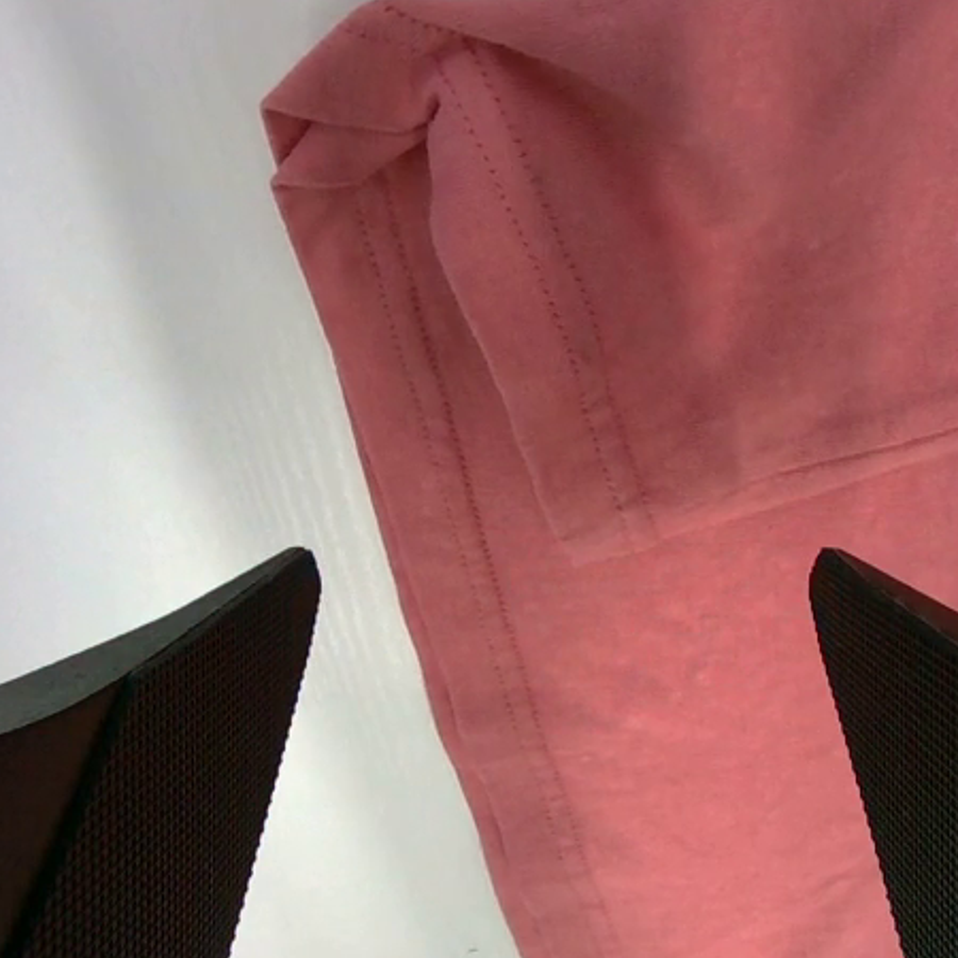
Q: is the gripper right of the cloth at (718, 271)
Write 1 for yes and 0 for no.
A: 0
